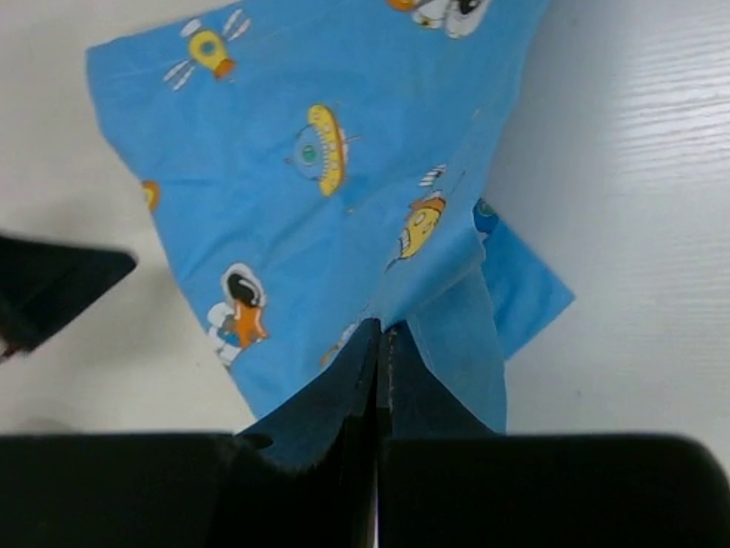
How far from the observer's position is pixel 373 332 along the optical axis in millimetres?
131

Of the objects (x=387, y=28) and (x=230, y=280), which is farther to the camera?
(x=230, y=280)

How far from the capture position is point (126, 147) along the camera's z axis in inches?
17.47

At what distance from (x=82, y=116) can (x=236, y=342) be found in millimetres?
237

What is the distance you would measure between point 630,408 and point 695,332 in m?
0.051

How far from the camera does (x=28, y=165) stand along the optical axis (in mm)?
517

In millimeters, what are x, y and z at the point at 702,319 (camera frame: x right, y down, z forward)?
(168, 23, 279)

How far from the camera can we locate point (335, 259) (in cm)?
36.2

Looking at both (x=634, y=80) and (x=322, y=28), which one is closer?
(x=634, y=80)

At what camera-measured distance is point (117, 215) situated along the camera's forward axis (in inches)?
18.43

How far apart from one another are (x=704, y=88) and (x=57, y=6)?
494 mm

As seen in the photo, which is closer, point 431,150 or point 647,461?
point 647,461

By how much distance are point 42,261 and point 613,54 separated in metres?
0.331

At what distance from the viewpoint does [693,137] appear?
0.275m

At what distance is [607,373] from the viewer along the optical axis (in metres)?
0.303

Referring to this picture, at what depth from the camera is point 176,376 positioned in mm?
448

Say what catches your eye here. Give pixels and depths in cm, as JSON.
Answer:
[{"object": "mat", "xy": [329, 176], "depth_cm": 36.3}]

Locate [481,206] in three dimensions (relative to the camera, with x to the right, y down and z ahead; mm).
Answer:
(66, -38, 325)
